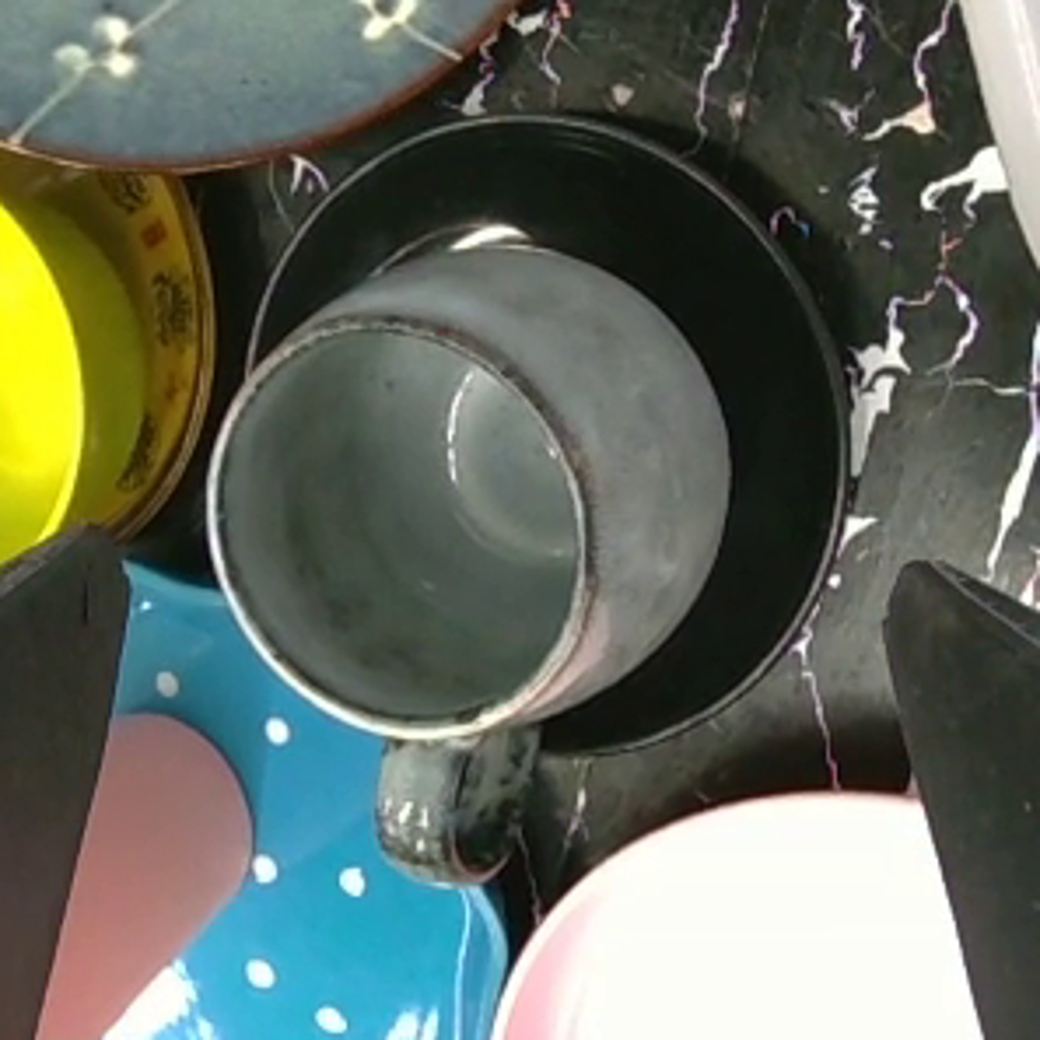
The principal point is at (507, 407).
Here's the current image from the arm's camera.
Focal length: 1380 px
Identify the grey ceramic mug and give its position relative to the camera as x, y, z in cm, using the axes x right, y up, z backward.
(-1.0, -2.2, -33.8)
